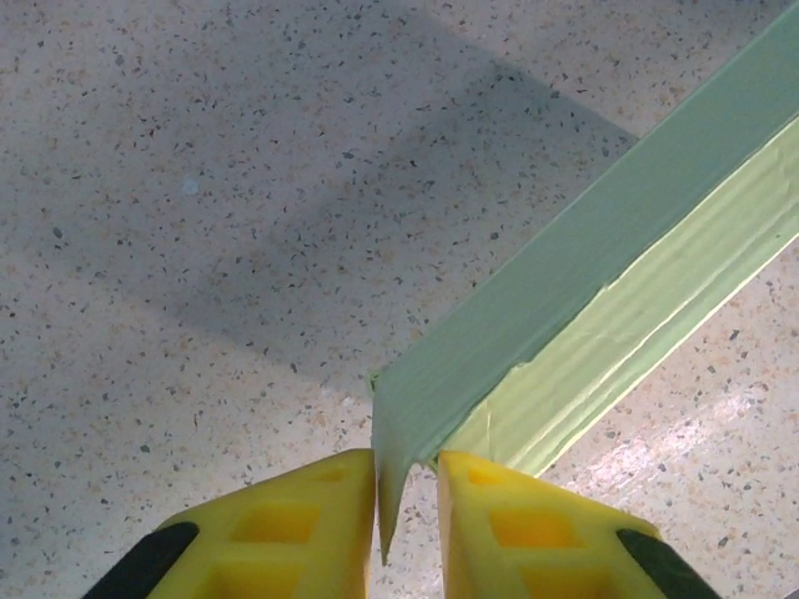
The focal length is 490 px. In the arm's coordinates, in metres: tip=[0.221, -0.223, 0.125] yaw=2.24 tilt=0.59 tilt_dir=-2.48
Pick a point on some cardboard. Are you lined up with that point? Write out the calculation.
Cardboard: at (664, 194)
Spot straight below the gripper: (406, 477)
Gap right in the image: about 0.052 m
Gap up in the image: about 0.057 m
Image right, in the arm's axes = (cos(yaw), sin(yaw)) = (cos(2.24), sin(2.24)) = (-0.620, 0.784)
Image up, in the arm's axes = (-sin(yaw), cos(yaw)) = (-0.784, -0.620)
Move = gap right * image right + gap up * image up = 0.052 * (-0.620, 0.784) + 0.057 * (-0.784, -0.620) = (-0.077, 0.005) m
Target = tip + move = (0.221, -0.223) + (-0.077, 0.005) = (0.144, -0.218) m
Length of the move = sqrt((-0.077)^2 + 0.005^2) = 0.077 m
Lined up (within 0.02 m)? 0.077 >= 0.02, so no
